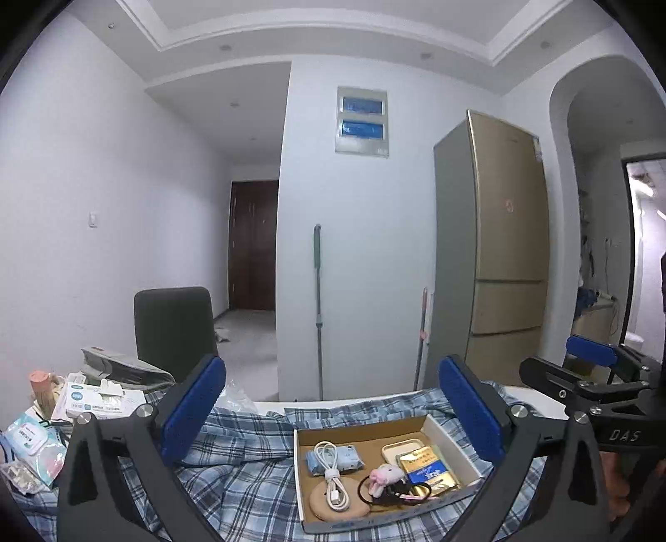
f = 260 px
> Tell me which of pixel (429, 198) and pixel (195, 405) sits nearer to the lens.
pixel (195, 405)
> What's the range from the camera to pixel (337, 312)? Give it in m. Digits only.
1.47
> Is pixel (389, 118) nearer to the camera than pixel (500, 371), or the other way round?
pixel (500, 371)
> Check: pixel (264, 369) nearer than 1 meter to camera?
No
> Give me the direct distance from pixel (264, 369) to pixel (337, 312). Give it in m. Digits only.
1.19
